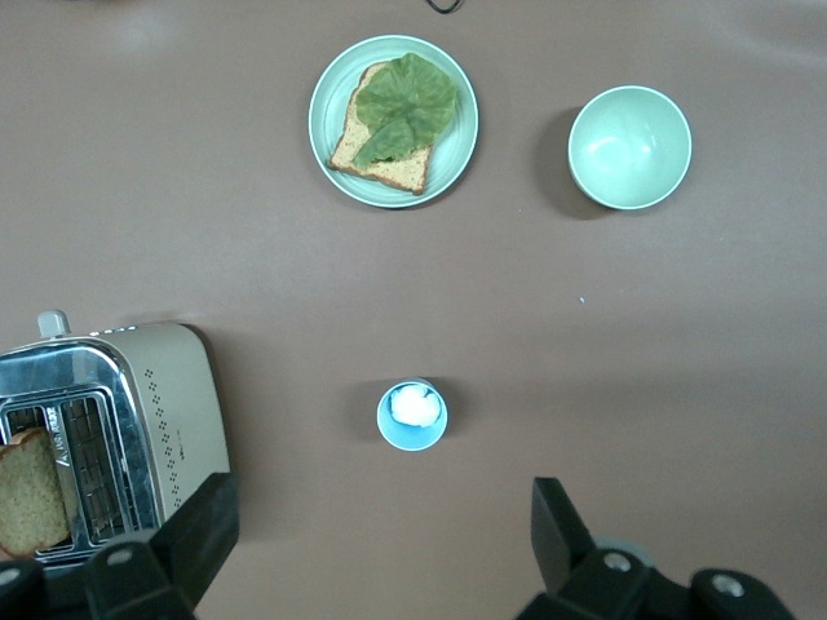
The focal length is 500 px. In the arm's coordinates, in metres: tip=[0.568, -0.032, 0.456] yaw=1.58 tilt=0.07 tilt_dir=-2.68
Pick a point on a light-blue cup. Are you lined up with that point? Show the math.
Light-blue cup: at (408, 438)
Where the gripper would land: (421, 355)
Offset right in the picture ≈ -0.015 m
Offset up in the picture ≈ -0.090 m
Picture right, in the arm's axes = (cos(yaw), sin(yaw)) = (cos(1.58), sin(1.58)) = (-0.009, 1.000)
Picture up, in the arm's axes = (-sin(yaw), cos(yaw)) = (-1.000, -0.009)
Move = offset right · picture right + offset up · picture up = -0.015 · (-0.009, 1.000) + (-0.090) · (-1.000, -0.009) = (0.090, -0.014) m
Target = tip + move = (0.568, -0.032) + (0.090, -0.014) = (0.658, -0.046) m
Length of the move = √(0.090² + (-0.014)²) = 0.091 m
Lined up (within 0.02 m)? 0.091 ≥ 0.02, so no
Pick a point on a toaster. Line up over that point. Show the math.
Toaster: at (124, 399)
Where the gripper would land: (421, 355)
Offset right in the picture ≈ -0.270 m
Offset up in the picture ≈ -0.018 m
Picture right, in the arm's axes = (cos(yaw), sin(yaw)) = (cos(1.58), sin(1.58)) = (-0.009, 1.000)
Picture up, in the arm's axes = (-sin(yaw), cos(yaw)) = (-1.000, -0.009)
Move = offset right · picture right + offset up · picture up = -0.270 · (-0.009, 1.000) + (-0.018) · (-1.000, -0.009) = (0.020, -0.270) m
Target = tip + move = (0.568, -0.032) + (0.020, -0.270) = (0.588, -0.302) m
Length of the move = √(0.020² + (-0.270)²) = 0.271 m
Lined up before moving (within 0.02 m)? 0.271 ≥ 0.02, so no
